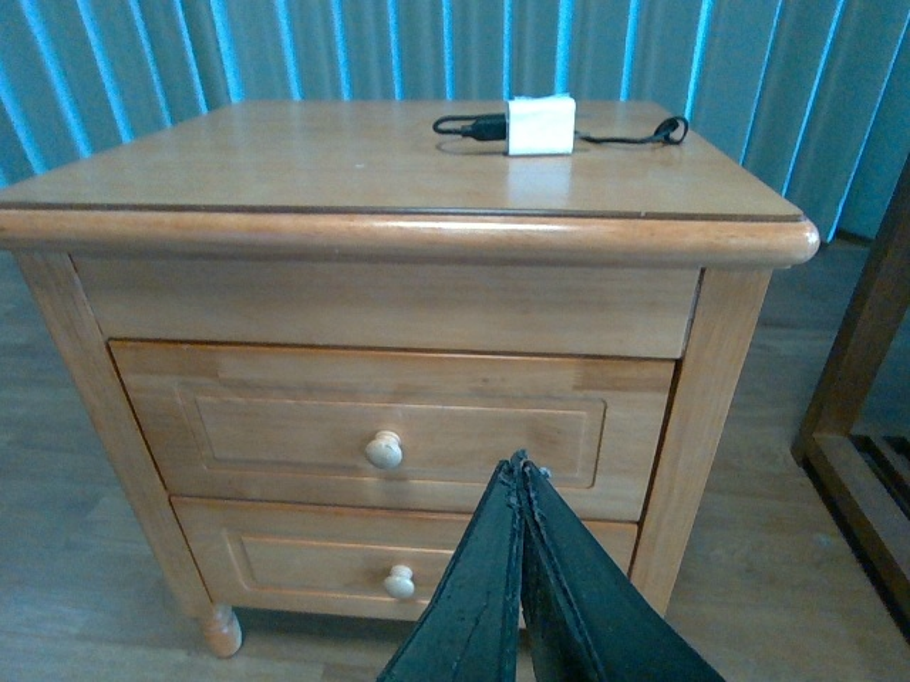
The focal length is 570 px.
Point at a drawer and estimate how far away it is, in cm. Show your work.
Location: (242, 422)
Opposite edges: (140, 422), (655, 441)
Span in the image = sqrt((655 - 140)^2 + (441 - 422)^2) = 515 px
Actual span: about 37.1 cm
Depth = focal length * actual span / span in the image = 570 * 37.1 / 515 = 41.1 cm
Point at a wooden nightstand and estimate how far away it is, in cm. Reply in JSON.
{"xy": [317, 311], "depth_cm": 34.5}
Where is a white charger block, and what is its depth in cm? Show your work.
Location: (542, 121)
Opposite edges: (508, 125), (573, 125)
Span in the image = 573 - 508 = 65 px
Actual span: about 4.7 cm
Depth = focal length * actual span / span in the image = 570 * 4.7 / 65 = 41.2 cm
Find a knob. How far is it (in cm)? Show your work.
Location: (384, 453)
Opposite edges: (383, 431), (383, 468)
Span in the image = 468 - 431 = 37 px
Actual span: about 2.5 cm
Depth = focal length * actual span / span in the image = 570 * 2.5 / 37 = 38.5 cm
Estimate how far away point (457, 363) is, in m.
0.359
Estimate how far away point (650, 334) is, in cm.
33.4
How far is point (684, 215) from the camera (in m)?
0.294
